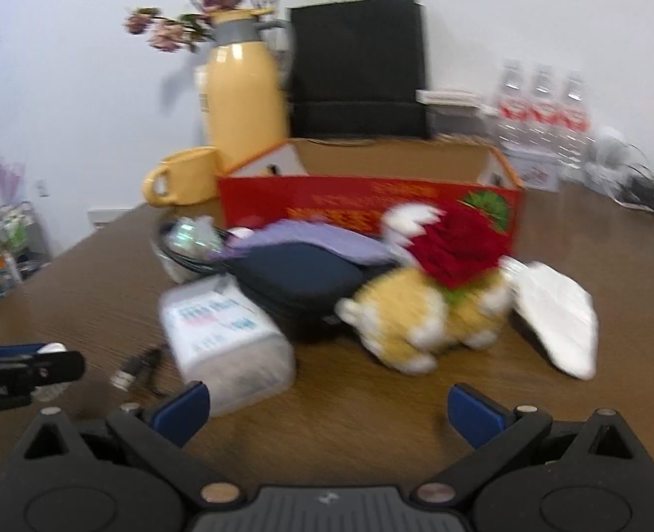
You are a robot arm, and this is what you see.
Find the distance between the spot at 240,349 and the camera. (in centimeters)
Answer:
Roughly 18.9 cm.
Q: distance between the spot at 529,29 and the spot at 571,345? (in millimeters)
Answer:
Approximately 634 mm.
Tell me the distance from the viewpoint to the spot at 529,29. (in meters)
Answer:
Close to 0.512 m.
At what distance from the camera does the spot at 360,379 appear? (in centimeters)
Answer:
I'd say 21.5 cm.
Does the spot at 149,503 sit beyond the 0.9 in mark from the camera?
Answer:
yes
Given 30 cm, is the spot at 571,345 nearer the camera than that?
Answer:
yes
